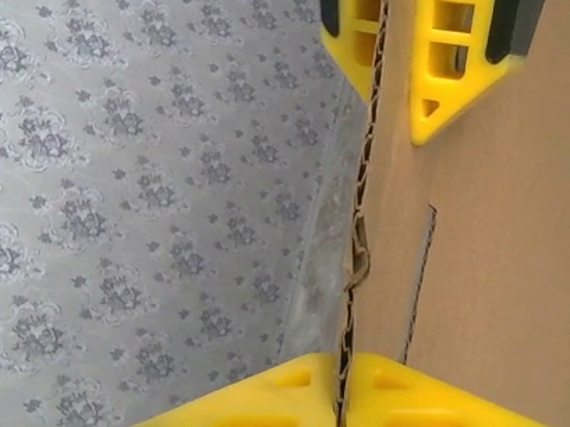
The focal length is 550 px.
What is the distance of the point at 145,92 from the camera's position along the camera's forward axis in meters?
0.618

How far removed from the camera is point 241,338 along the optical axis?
2.296ft

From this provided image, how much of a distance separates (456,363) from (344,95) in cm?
67.0

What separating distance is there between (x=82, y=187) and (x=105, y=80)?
0.382ft

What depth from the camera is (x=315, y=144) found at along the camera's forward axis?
804 mm

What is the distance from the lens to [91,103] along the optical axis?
22.62 inches

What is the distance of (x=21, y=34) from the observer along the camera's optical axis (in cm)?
52.9

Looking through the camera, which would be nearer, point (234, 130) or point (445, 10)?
point (445, 10)

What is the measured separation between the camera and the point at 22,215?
0.528 m

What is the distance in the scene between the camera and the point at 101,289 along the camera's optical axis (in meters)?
0.578

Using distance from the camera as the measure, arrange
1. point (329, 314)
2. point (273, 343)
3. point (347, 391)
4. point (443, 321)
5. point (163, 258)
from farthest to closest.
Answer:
point (273, 343) → point (329, 314) → point (163, 258) → point (443, 321) → point (347, 391)

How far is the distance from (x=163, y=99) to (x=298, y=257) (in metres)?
0.279

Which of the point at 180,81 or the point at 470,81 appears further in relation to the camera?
the point at 180,81

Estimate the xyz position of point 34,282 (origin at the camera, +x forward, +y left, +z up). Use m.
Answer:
(0.533, 0.232, -0.063)

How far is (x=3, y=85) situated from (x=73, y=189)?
0.114 m

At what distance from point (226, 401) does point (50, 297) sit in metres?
0.519

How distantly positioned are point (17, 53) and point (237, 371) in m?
0.429

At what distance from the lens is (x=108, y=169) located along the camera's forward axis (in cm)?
58.6

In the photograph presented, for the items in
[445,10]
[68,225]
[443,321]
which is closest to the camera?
[445,10]

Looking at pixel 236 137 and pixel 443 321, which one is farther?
pixel 236 137

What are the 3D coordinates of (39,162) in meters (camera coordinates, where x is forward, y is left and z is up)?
(0.539, 0.233, 0.049)

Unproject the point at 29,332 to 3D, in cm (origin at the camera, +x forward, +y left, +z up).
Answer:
(53.1, 23.4, -10.9)

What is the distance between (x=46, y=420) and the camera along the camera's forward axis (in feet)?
1.769
